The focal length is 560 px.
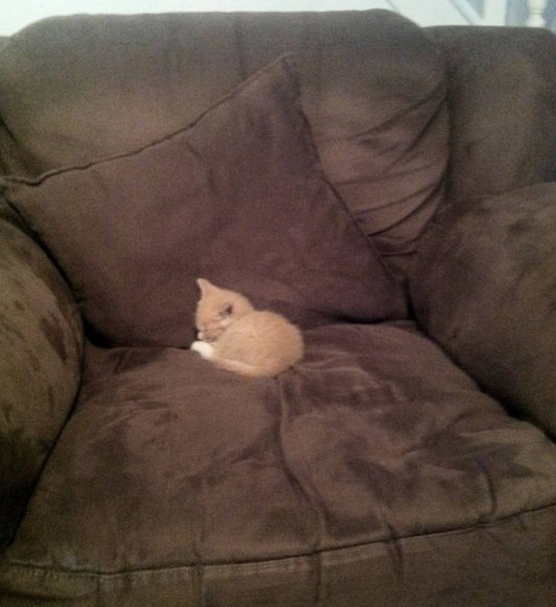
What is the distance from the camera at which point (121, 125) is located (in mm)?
1168

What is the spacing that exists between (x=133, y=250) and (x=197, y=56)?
18.3 inches

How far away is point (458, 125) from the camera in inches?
50.4

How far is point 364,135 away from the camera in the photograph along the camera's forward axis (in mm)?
1231

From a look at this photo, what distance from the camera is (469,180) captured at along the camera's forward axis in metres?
1.28

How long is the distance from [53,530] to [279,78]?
92 centimetres

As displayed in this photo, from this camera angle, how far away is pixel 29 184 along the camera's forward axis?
1041 millimetres

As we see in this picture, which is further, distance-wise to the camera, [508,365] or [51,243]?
[51,243]

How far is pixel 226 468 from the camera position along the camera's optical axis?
74cm

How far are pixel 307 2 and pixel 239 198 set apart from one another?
2.57 feet

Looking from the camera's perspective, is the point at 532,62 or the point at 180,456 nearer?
the point at 180,456

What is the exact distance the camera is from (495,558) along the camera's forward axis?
692mm

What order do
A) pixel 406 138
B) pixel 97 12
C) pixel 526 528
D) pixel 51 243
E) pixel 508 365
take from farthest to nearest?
pixel 97 12, pixel 406 138, pixel 51 243, pixel 508 365, pixel 526 528

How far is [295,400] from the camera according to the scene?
35.2 inches

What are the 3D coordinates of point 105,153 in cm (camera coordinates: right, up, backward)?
(-36, 31, -116)

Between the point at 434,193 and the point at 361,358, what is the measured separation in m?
0.48

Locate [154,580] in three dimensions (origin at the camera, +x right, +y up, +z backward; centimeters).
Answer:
(-14, -32, -64)

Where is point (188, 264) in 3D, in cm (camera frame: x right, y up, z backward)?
(-18, 8, -111)

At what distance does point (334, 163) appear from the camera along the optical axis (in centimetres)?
124

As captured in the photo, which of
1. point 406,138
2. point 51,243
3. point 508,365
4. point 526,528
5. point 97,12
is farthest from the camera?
point 97,12

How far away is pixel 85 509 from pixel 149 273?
0.51 metres

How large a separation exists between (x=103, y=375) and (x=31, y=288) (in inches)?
8.2
